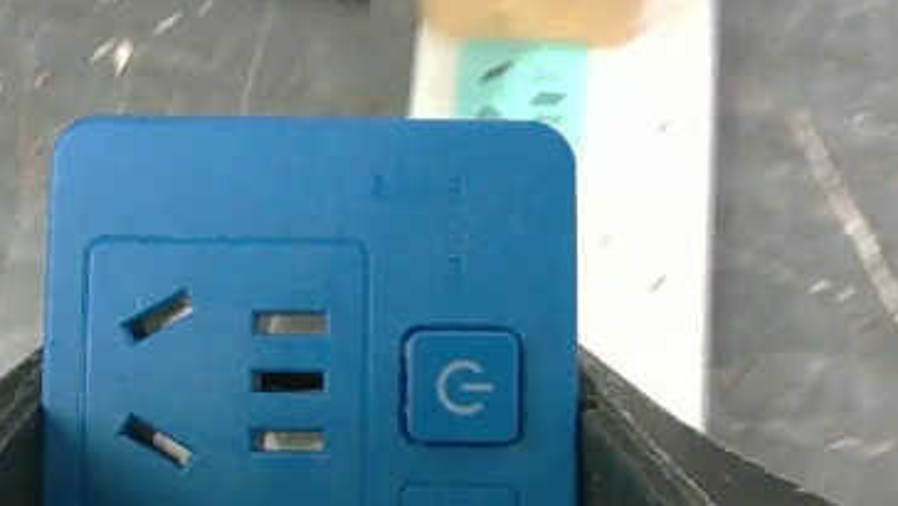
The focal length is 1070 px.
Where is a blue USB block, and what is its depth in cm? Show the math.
Position in the image: (312, 344)
Edge pixels: (43, 384), (576, 391)
Apparent size = √((576 - 43)² + (391 - 384)²) = 533 px
Actual size ≈ 5.8 cm
Depth = focal length · actual size / apparent size = 1070 · 5.8 / 533 = 11.6 cm
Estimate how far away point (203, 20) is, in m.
0.335
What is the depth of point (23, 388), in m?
0.121
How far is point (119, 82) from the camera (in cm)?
33.2
